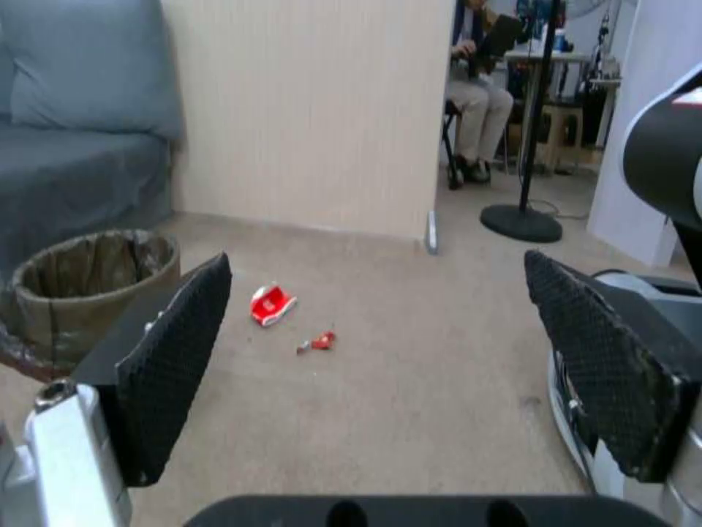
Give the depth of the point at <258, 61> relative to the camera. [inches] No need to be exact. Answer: 59 in.
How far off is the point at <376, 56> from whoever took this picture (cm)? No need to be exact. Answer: 144 cm.
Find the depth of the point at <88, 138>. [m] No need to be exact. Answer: 1.33 m.
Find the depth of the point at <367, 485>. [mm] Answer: 649 mm.
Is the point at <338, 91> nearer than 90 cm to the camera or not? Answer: No.
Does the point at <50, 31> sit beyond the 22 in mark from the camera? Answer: Yes.
